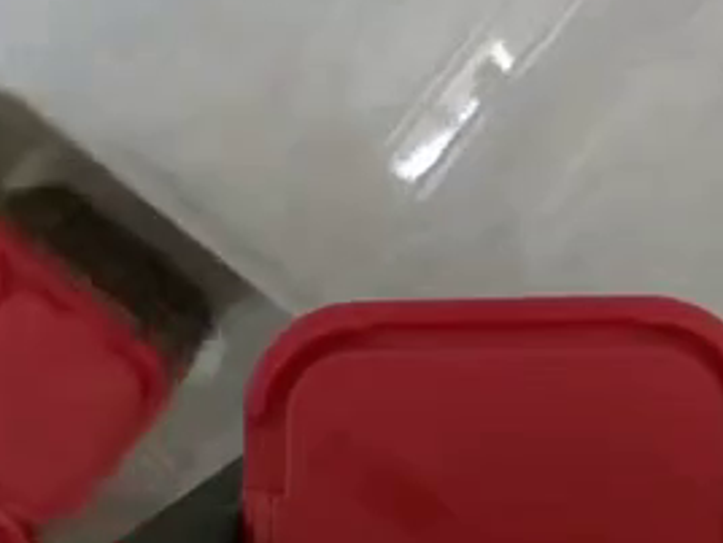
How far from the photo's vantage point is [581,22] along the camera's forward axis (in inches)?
10.36

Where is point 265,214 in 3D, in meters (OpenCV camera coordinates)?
(-0.029, -0.017, 0.268)

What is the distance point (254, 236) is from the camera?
0.268 m

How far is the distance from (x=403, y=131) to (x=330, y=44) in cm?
3.3

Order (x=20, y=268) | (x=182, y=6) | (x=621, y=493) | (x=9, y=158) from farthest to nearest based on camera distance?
1. (x=182, y=6)
2. (x=9, y=158)
3. (x=20, y=268)
4. (x=621, y=493)

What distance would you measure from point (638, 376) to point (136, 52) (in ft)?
0.712

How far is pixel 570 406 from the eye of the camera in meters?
0.076

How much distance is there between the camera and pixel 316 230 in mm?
269

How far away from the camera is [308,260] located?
27.0cm

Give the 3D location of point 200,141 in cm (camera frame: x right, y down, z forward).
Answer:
(-4.7, -3.8, 26.4)

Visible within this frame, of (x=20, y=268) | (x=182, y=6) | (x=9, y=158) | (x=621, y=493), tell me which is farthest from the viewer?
(x=182, y=6)

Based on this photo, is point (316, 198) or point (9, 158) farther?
point (316, 198)

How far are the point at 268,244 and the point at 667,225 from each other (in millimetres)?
125

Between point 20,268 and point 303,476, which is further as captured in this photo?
point 20,268

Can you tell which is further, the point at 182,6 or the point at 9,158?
the point at 182,6

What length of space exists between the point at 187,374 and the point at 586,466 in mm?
211

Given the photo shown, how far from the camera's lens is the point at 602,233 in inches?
10.70

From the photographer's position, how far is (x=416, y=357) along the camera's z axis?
79 mm

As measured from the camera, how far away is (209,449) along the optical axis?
27.4cm

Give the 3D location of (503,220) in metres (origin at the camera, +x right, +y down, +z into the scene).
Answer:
(0.044, -0.016, 0.270)

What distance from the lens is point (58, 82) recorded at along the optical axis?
0.856 ft

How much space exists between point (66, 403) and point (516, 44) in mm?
164
